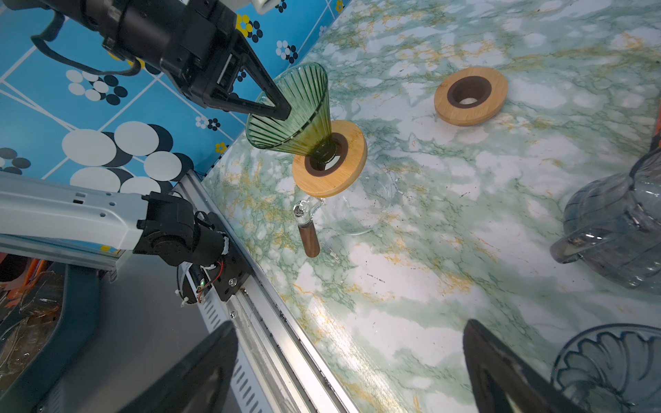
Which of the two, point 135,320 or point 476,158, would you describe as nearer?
point 476,158

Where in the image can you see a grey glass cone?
[615,365]

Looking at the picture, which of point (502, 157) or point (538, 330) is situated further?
point (502, 157)

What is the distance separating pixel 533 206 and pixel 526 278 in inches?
3.29

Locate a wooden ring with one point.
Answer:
[347, 171]

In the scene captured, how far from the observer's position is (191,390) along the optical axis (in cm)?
6.7

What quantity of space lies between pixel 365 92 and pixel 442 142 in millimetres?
207

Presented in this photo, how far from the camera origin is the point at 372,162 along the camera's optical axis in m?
0.40

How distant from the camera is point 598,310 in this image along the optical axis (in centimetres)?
22.2

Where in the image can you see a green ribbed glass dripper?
[297, 111]

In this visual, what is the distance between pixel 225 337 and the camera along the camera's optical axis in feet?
0.27

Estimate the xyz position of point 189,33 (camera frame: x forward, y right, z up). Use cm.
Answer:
(17.2, -12.1, 11.7)

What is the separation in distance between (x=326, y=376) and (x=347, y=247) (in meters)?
0.16

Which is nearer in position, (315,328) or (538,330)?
(538,330)

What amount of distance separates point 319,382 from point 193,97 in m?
0.34

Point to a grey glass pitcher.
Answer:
(615, 229)

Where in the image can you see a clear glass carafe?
[360, 211]

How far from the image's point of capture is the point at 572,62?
0.33m

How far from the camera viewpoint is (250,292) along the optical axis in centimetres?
39.7

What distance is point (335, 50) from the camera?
60.0 centimetres

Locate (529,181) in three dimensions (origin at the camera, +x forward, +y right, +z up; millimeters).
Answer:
(292, 226, 22)

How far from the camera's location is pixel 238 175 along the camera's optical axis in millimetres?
547
